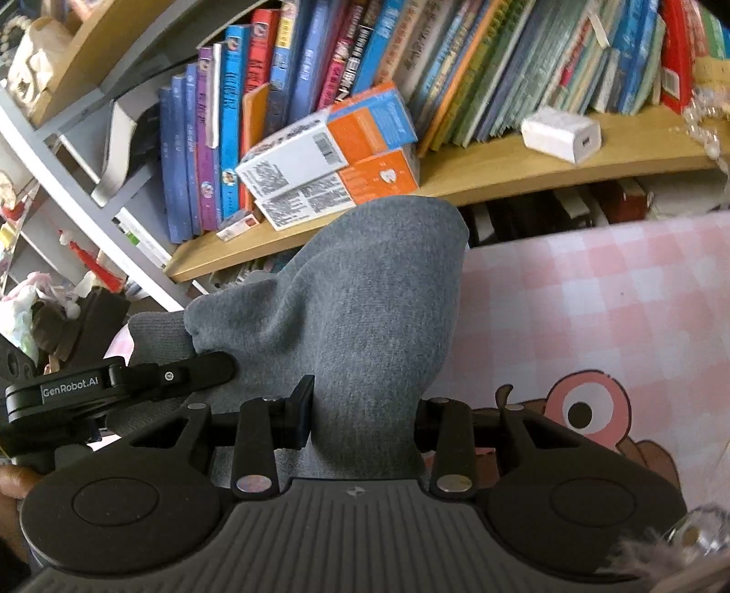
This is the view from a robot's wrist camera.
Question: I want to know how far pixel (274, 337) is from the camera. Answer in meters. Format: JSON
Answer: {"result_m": 0.154}

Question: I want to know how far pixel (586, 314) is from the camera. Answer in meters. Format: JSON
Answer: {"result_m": 0.173}

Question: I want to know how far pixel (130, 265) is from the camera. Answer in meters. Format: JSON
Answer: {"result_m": 0.364}

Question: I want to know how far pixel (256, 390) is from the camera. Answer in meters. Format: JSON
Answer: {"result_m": 0.160}

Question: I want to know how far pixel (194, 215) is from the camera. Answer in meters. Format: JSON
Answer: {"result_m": 0.404}

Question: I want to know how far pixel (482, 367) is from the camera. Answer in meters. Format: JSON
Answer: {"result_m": 0.189}

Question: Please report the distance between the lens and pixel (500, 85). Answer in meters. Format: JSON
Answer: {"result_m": 0.217}

